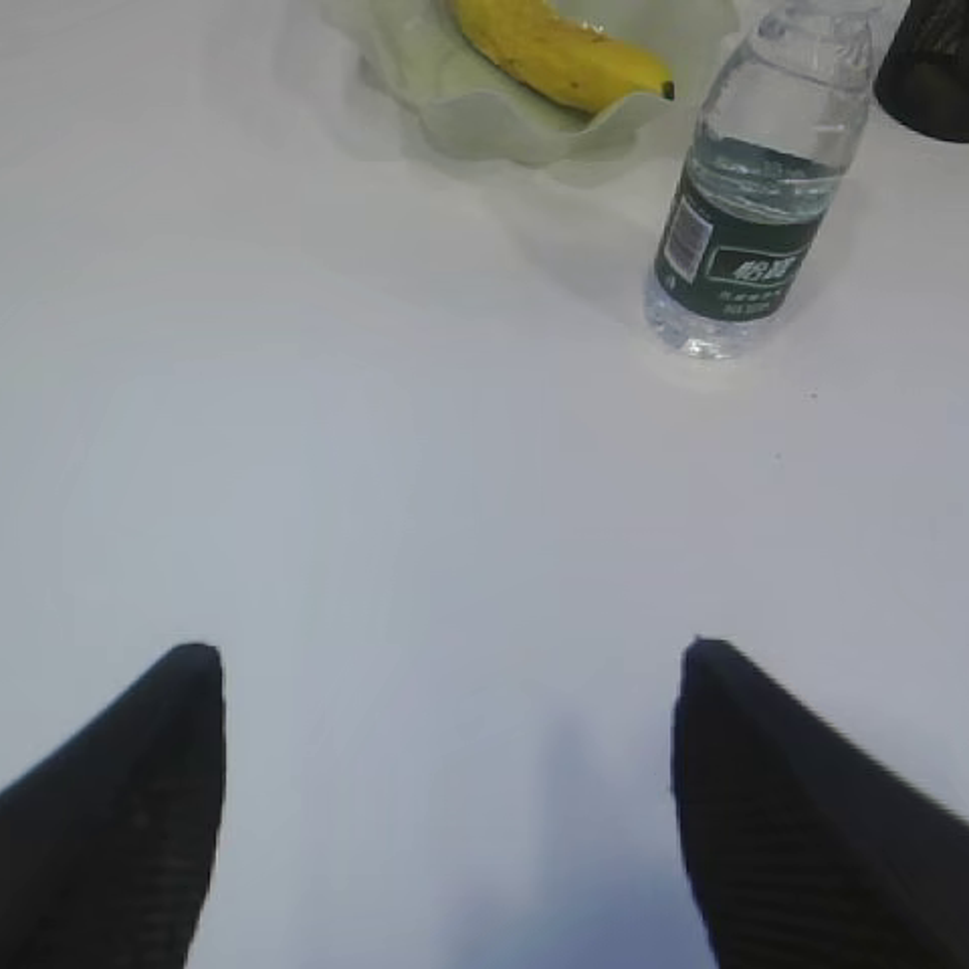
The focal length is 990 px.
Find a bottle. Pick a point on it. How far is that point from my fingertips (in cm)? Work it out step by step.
Where the fingertips would meet: at (449, 712), depth ≈ 12.0 cm
Bottle: at (786, 110), depth ≈ 35.4 cm
Ahead = object depth - fingertip depth = 35.4 - 12.0 = 23.4 cm
Right of the fingertips ≈ 12.3 cm
Down from the fingertips ≈ -15.3 cm
Total distance = √(ahead² + right² + down²) = √(23.4² + 12.3² + (-15.3)²) = 30.5 cm
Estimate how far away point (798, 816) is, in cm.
8.5
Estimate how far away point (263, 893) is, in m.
0.31
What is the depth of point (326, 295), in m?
0.46
